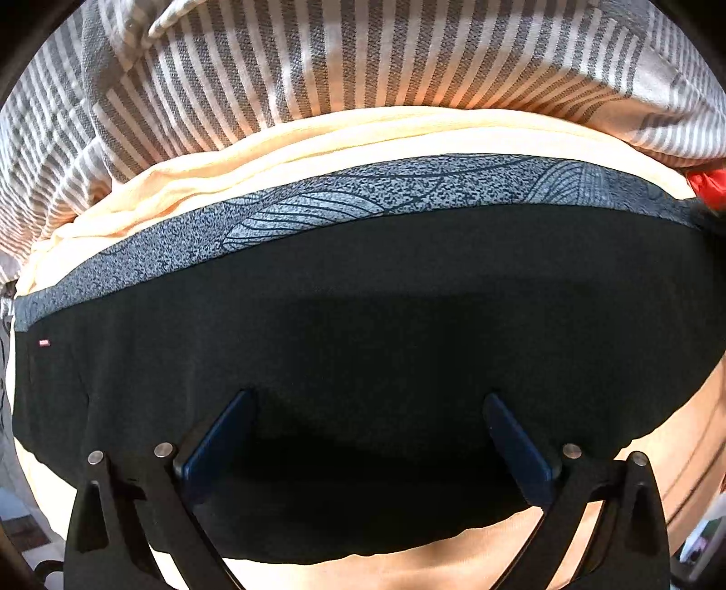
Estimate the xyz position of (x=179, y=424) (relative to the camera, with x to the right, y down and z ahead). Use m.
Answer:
(-0.101, 0.065, 0.120)

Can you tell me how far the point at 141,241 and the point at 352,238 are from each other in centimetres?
14.9

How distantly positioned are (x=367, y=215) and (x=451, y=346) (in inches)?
3.19

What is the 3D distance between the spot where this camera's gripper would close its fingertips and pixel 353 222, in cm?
8.2

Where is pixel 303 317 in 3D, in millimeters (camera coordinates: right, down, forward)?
(-29, 5, 134)

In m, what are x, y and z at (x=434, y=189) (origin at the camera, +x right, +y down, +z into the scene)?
(0.039, -0.065, 0.143)

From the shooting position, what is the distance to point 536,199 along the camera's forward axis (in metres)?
0.144

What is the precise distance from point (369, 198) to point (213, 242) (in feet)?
0.311

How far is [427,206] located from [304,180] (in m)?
0.070

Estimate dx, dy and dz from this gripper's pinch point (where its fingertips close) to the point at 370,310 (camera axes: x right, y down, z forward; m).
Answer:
(0.004, -0.033, 0.002)

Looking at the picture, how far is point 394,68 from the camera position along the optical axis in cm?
10.3

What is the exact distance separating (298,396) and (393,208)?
0.354 ft

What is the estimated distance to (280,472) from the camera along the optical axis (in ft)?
0.384

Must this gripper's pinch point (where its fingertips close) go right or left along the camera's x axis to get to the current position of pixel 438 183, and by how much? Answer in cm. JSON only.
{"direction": "right", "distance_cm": 4.2}

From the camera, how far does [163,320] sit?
0.465ft

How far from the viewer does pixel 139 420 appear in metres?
0.122

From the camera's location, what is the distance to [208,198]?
0.496 feet

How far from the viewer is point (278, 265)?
144 mm

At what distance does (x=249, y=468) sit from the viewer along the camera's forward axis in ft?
0.377

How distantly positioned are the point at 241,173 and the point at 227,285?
0.070 metres

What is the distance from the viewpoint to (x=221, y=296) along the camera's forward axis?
0.142 meters
